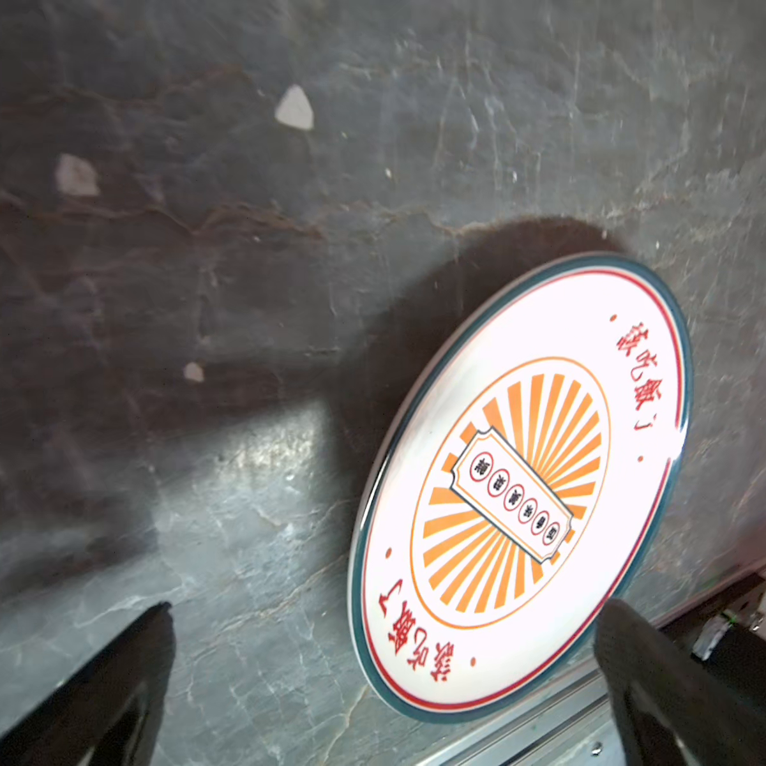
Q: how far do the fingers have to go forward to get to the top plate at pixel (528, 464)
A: 7.8 centimeters
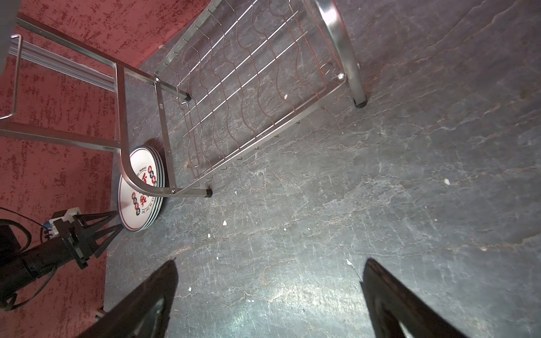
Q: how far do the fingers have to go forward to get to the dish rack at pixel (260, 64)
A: 33.5 centimeters
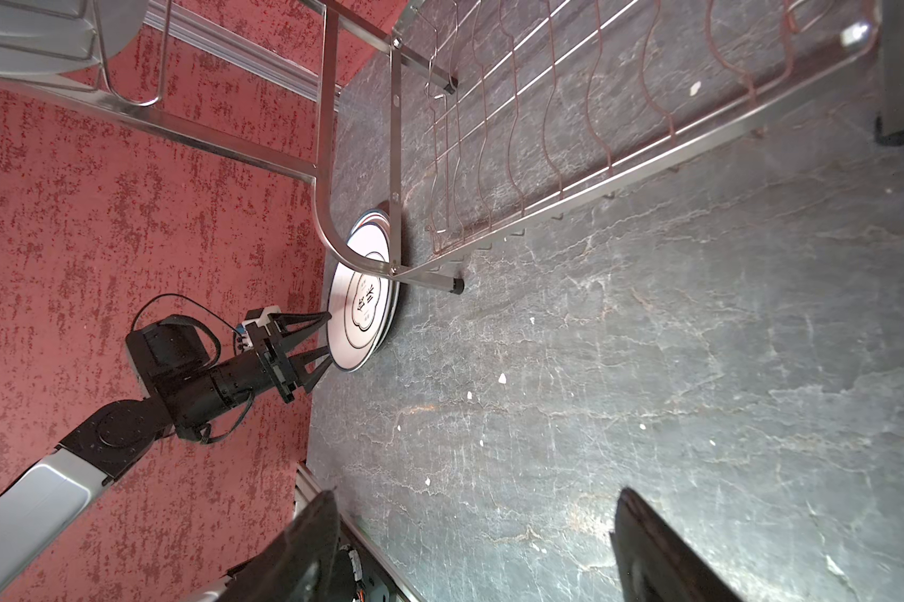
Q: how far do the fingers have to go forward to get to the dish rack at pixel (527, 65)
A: 33.4 centimeters
